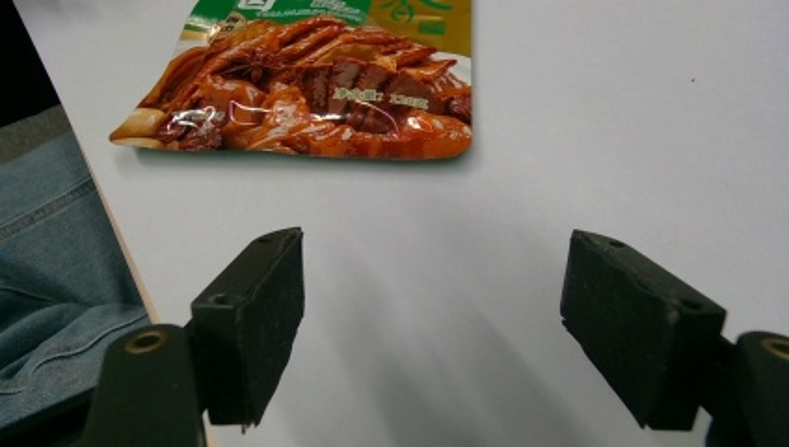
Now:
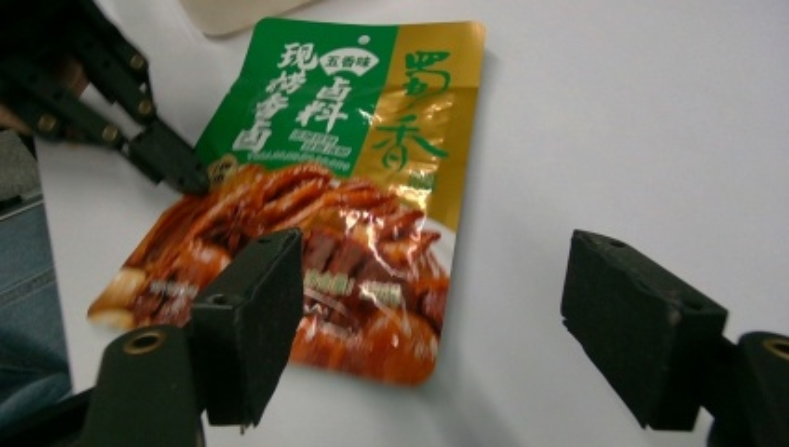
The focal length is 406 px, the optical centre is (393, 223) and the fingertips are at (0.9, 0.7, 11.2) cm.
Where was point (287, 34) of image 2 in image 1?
out of view
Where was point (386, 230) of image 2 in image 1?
[404, 59]
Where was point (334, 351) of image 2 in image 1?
[372, 143]
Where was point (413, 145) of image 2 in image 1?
[417, 3]
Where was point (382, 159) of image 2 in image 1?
[390, 14]
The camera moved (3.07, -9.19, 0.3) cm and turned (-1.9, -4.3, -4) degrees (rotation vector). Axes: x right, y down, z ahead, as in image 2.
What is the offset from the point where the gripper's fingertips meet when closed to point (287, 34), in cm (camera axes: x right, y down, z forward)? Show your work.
In image 1: out of view, so can't triangulate
Depth ≈ 29.0 cm
Right of the camera ≈ -7.7 cm
Down from the camera ≈ -13.6 cm
Offset = (right, down, depth) − fingertips = (-7.7, -13.6, 29.0) − (0.9, 0.7, 11.2) = (-8.6, -14.3, 17.8) cm
If I closed now, would that point be between the fingertips? no
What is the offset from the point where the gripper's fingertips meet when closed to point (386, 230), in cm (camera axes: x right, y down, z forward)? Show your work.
In image 1: (404, 59)
Lens distortion: small
Without the rotation = (404, 59) rotated by (1.9, 4.3, 4) degrees = (447, 44)
Parallax in y = 44 − 230 = -186 px
Pixels from centre = 44 − 223 = -179 px
Depth = (focal length × move down − pixels from centre × move ahead) ÷ parallax = (406 × (-9.19) − (-179) × 0.3) ÷ (-186) = (-3731.14 − (-53.7)) ÷ (-186) = -3677.44 ÷ (-186) = 19.8 cm
Right of the camera = (x − centre x) × depth ÷ focal length = (386 − 393) × 19.8 ÷ 406 = -0.3 cm
Down from the camera = (y − centre y) × depth ÷ focal length = (230 − 223) × 19.8 ÷ 406 = 0.3 cm
Offset = (right, down, depth) − fingertips = (-0.3, 0.3, 19.8) − (0.9, 0.7, 11.2) = (-1.2, -0.4, 8.6) cm
If I closed now, would that point be between the fingertips? no
